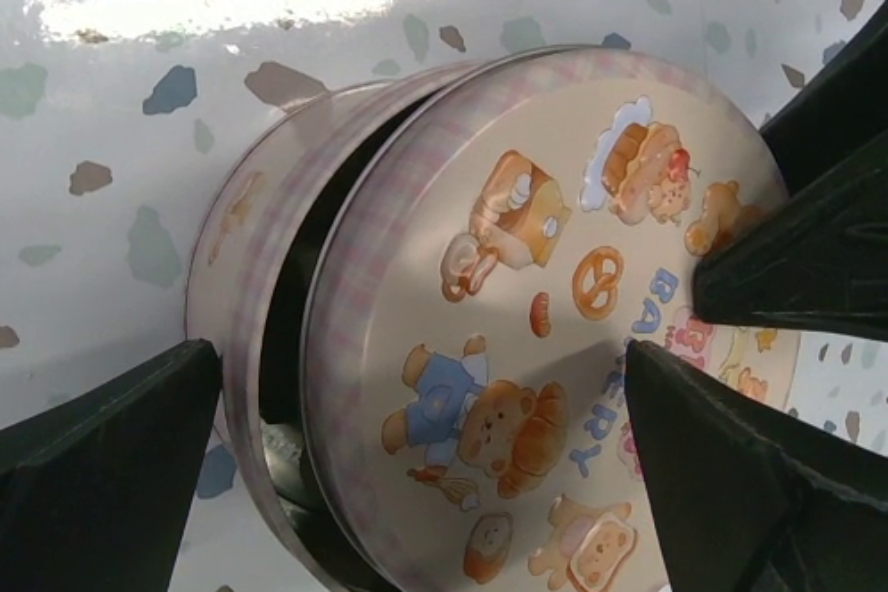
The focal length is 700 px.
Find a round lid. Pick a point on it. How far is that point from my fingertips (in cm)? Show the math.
Where the fingertips would meet: pixel (420, 354), depth ≈ 14.8 cm
Round lid: pixel (528, 229), depth ≈ 13.7 cm
Ahead = object depth - fingertip depth = 13.7 - 14.8 = -1.1 cm
Right of the fingertips ≈ 2.2 cm
Down from the fingertips ≈ -2.6 cm
Total distance = √(ahead² + right² + down²) = √((-1.1)² + 2.2² + (-2.6)²) = 3.6 cm
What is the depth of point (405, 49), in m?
0.206
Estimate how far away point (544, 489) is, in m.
0.145
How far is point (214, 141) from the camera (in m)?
0.182
